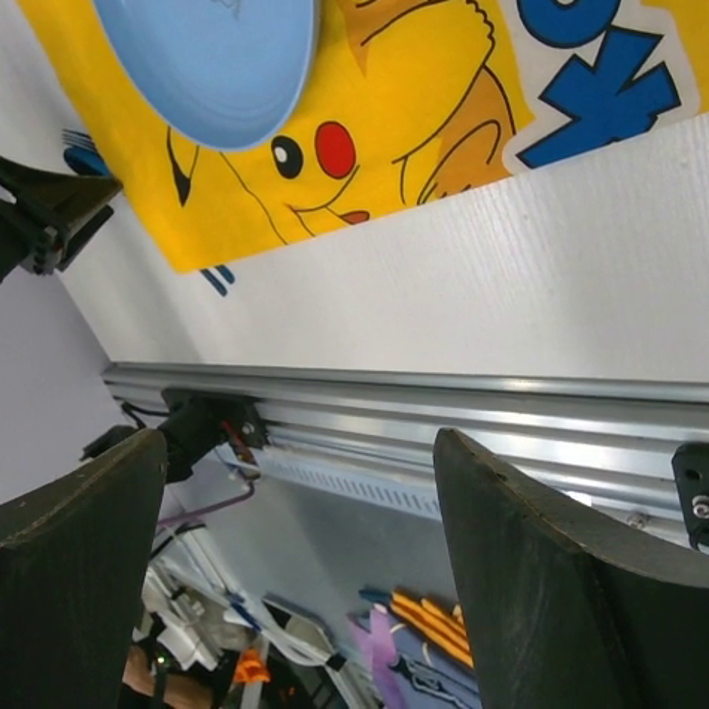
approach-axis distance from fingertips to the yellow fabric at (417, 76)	9 inches.
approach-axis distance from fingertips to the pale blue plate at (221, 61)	12 inches.
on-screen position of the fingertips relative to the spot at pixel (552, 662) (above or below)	Above.
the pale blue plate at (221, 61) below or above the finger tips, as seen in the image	Above.
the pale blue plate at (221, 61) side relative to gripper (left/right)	Left.
